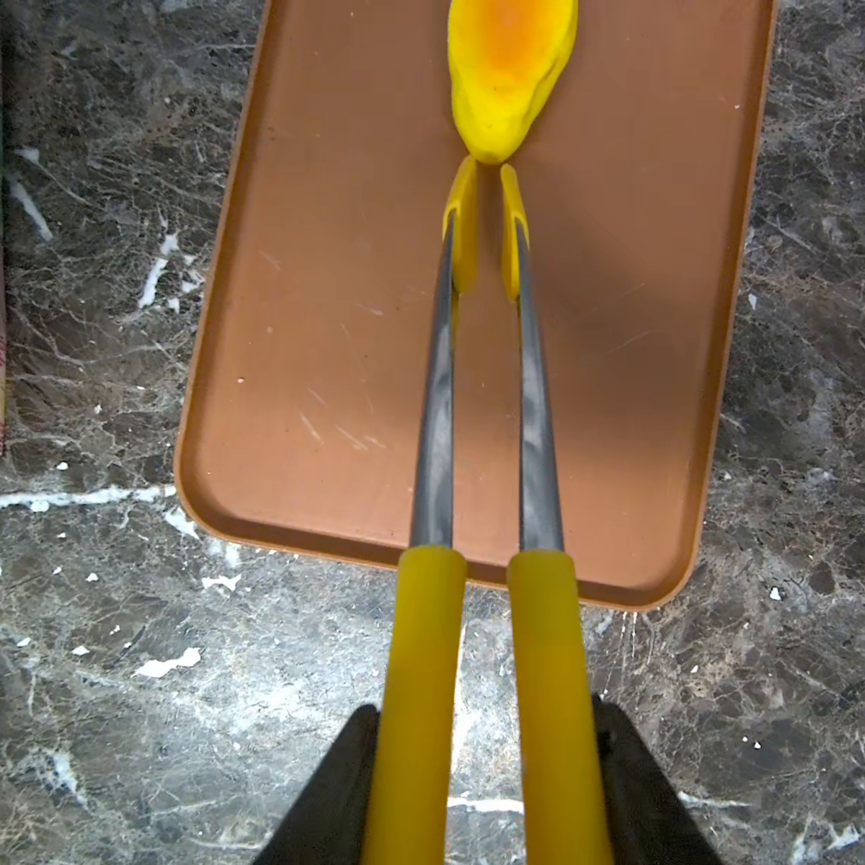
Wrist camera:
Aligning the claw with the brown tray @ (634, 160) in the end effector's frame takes 8.3 centimeters to the right and 10.0 centimeters up.
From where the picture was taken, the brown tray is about 27.1 centimeters away.
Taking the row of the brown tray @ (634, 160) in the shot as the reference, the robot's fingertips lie below it.
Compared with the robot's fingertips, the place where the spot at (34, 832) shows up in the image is lower.
